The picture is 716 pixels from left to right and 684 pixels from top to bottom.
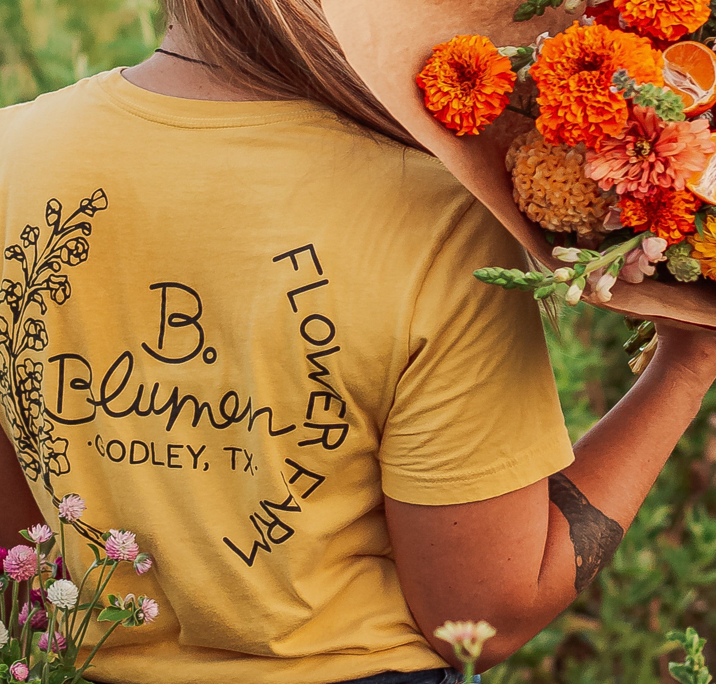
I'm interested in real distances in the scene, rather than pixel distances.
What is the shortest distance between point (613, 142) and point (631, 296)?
0.13 metres

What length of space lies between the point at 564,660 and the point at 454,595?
1.94 m

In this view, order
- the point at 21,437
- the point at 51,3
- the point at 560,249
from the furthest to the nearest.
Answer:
the point at 51,3 > the point at 21,437 > the point at 560,249

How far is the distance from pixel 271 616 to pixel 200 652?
0.11 metres

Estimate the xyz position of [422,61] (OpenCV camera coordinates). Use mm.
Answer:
(57, -248, 1301)

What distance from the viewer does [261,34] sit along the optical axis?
132cm

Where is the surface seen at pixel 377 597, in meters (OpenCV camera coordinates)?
(0.02, 0.24, 1.37)

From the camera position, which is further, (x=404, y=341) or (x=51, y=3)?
(x=51, y=3)

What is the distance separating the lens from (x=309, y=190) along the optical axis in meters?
1.27

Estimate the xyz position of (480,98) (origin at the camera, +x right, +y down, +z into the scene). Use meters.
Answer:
(0.10, -0.21, 1.26)

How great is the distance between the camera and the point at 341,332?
1255 mm

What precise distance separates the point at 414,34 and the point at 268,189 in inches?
7.6

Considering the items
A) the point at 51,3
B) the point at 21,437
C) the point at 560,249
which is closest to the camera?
the point at 560,249

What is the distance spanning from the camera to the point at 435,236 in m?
1.27

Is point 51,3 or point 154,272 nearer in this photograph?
point 154,272

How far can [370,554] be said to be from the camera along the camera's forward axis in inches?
54.5

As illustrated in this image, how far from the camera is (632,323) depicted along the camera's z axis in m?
1.64

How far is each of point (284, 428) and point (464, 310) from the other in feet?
0.62

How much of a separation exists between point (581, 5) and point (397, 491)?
478 mm

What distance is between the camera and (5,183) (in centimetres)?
140

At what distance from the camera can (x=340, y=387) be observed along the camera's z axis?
1278 mm

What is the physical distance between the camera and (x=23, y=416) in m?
1.45

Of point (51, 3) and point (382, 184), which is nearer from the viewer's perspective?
point (382, 184)
